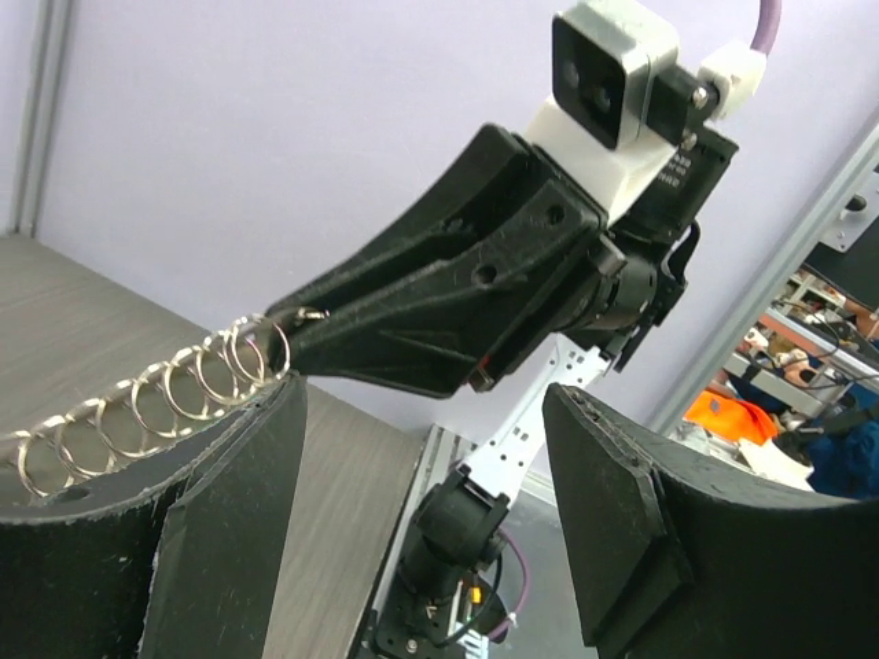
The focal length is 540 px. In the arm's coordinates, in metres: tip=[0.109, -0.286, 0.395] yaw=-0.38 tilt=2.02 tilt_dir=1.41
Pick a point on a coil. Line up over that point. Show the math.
Coil: at (138, 408)
Going straight down, the gripper lands: below the image
Offset right in the image ~ -0.073 m
Offset up in the image ~ 0.003 m
Image right, in the arm's axes = (cos(yaw), sin(yaw)) = (cos(-0.38), sin(-0.38)) = (0.929, -0.371)
Image up, in the arm's axes = (-sin(yaw), cos(yaw)) = (0.371, 0.929)
Move = offset right * image right + offset up * image up = -0.073 * (0.929, -0.371) + 0.003 * (0.371, 0.929) = (-0.067, 0.030) m
New position = tip + move = (0.109, -0.286) + (-0.067, 0.030) = (0.042, -0.256) m
Length of the move = sqrt((-0.067)**2 + 0.030**2) = 0.073 m
Lined up before moving (within 0.02 m)? 0.073 >= 0.02, so no
